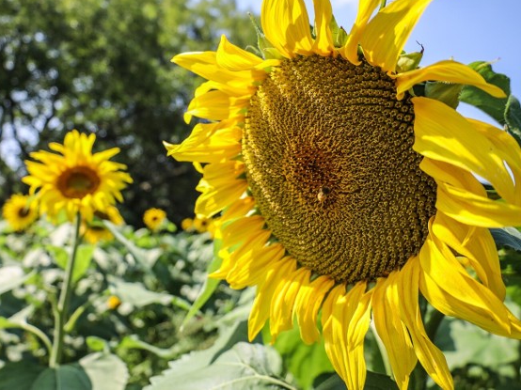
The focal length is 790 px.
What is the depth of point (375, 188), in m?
0.810
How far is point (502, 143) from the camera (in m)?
0.726
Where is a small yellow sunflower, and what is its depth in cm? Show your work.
Location: (75, 178)
Edge pixels: (23, 178), (130, 177)
Span in pixels = √((130 − 23)² + (178 − 177)²) = 107 px
Actual span ≈ 19.3 cm
Depth = focal length × actual span / span in pixels = 790 × 19.3 / 107 = 142.5 cm
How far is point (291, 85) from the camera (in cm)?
84.5
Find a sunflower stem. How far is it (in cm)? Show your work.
Location: (64, 303)
Edge pixels: (53, 366), (79, 212)
Span in pixels = √((79 − 53)² + (366 − 212)²) = 156 px
Actual span ≈ 24.9 cm
Depth = focal length × actual span / span in pixels = 790 × 24.9 / 156 = 126.1 cm
